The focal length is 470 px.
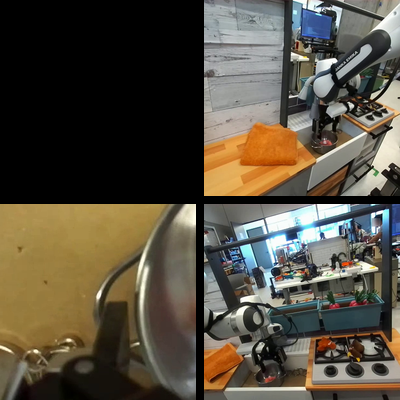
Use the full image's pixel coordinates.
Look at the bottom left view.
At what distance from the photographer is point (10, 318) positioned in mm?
235

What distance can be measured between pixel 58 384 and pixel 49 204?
0.377 feet

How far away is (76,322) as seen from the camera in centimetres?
22.8

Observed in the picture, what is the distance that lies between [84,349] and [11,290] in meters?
0.044

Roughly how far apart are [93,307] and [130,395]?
12.1 cm

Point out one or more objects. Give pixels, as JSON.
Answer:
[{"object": "chain", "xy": [4, 352]}]

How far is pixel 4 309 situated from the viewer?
234mm

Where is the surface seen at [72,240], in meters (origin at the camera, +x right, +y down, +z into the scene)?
(-0.011, -0.028, 0.217)

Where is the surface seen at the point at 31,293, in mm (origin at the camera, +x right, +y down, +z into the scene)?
(-30, -5, 229)

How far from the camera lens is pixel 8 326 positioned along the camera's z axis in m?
0.236

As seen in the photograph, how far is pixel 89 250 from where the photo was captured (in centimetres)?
21.7

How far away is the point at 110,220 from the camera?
0.691 feet

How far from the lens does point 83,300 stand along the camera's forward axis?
0.224 meters

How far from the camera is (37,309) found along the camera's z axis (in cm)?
23.1
